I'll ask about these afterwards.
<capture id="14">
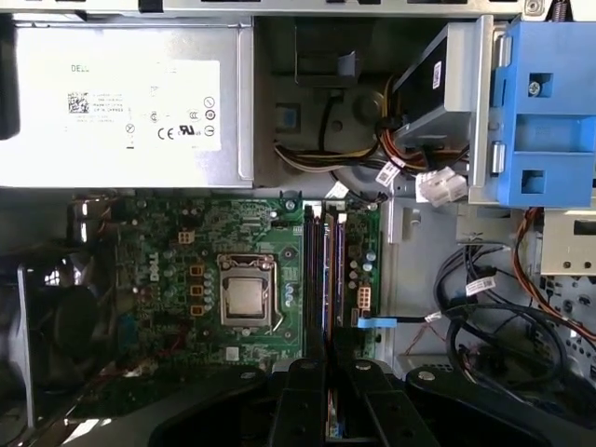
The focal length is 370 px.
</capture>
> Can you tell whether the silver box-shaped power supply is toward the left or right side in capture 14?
left
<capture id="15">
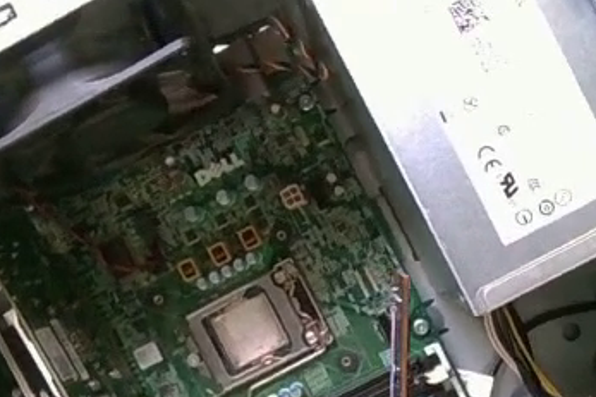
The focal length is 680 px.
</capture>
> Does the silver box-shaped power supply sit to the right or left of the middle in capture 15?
right
